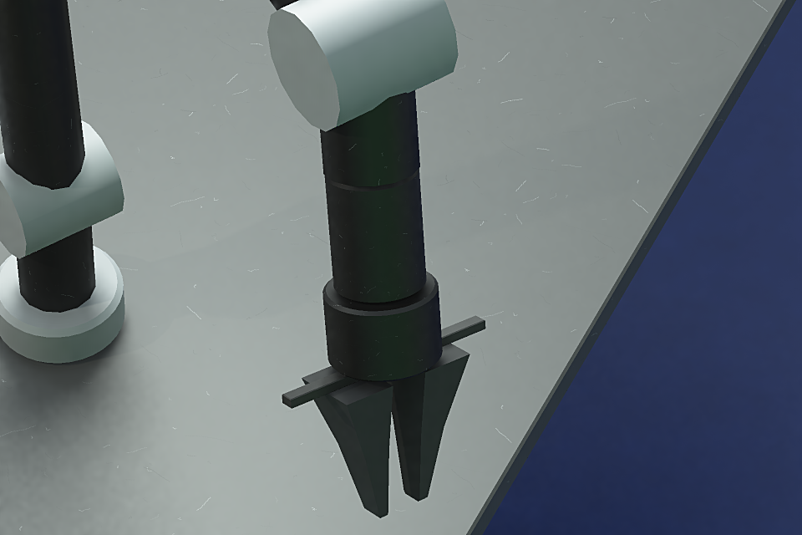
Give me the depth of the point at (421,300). Approximately 5.3 ft
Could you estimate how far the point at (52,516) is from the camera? Approximately 6.4 ft
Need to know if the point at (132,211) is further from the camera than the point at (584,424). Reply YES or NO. NO
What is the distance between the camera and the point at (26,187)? Approximately 6.3 ft
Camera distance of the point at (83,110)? Approximately 7.2 ft
